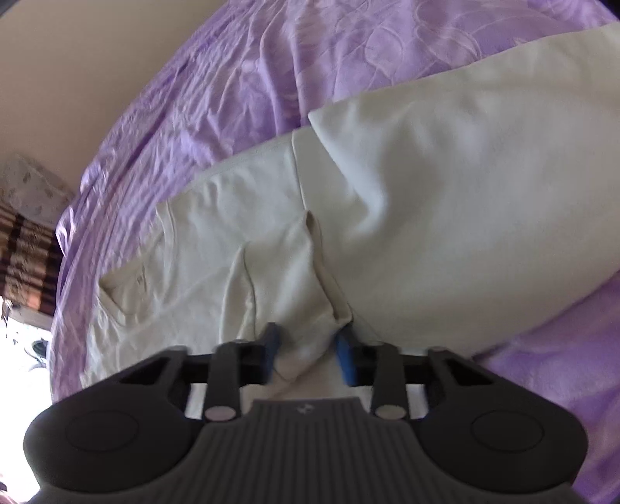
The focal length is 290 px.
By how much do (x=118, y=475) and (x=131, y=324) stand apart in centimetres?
31.7

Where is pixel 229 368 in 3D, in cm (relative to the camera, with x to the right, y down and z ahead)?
(-2.2, 3.1, 7.7)

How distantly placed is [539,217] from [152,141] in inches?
22.28

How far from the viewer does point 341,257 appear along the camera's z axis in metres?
0.163

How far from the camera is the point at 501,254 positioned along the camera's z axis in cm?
10.8

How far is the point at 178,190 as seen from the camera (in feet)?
1.009

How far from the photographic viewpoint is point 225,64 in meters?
0.384

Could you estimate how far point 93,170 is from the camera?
686 mm

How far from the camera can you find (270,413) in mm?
56

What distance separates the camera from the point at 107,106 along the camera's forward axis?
47.29 inches

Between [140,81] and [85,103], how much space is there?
36.3 cm

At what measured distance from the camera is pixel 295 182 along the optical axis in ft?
0.675

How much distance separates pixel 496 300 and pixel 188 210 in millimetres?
276

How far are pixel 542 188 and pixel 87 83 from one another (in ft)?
6.176

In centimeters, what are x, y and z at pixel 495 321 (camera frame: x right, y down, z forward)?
(8.2, 2.6, 10.5)

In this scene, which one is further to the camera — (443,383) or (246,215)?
(246,215)

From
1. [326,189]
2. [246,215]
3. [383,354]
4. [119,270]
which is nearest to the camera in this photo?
[383,354]

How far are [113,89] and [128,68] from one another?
6.01 inches

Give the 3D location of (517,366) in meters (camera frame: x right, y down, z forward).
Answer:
(0.090, 0.045, 0.094)

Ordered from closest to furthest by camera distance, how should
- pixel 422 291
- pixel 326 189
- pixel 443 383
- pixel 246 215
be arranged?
pixel 443 383
pixel 422 291
pixel 326 189
pixel 246 215

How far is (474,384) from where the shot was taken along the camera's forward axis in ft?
0.220

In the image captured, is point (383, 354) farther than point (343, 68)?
No
